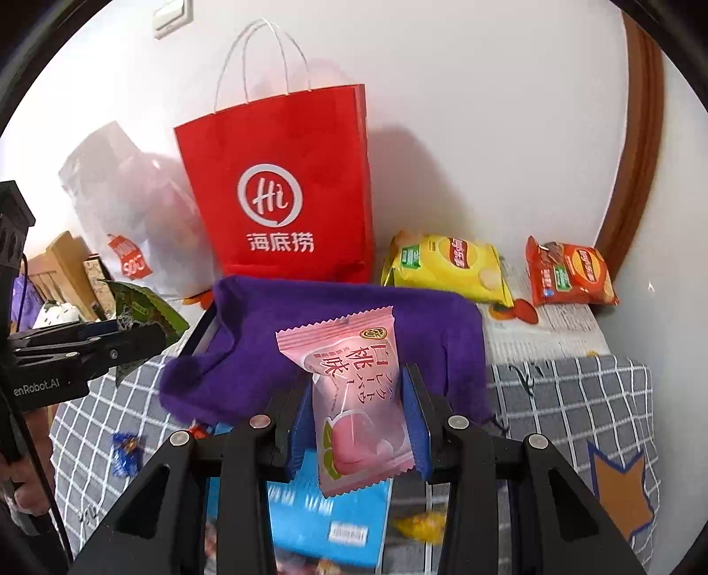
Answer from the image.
est. distance the stiff red paper bag located at (283,186) to the glossy pink peach-print packet located at (354,407):
266 mm
camera proximity the stiff red paper bag located at (283,186) vs the glossy pink peach-print packet located at (354,407):
the glossy pink peach-print packet
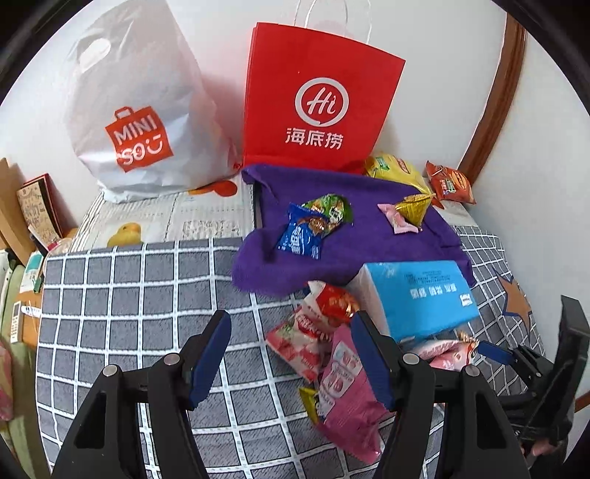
est. distance the pink snack bag located at (346,401) to the spot at pixel (300,318):
96 mm
camera proximity the pink snack bag located at (346,401) vs the spot at pixel (475,315):
the pink snack bag located at (346,401)
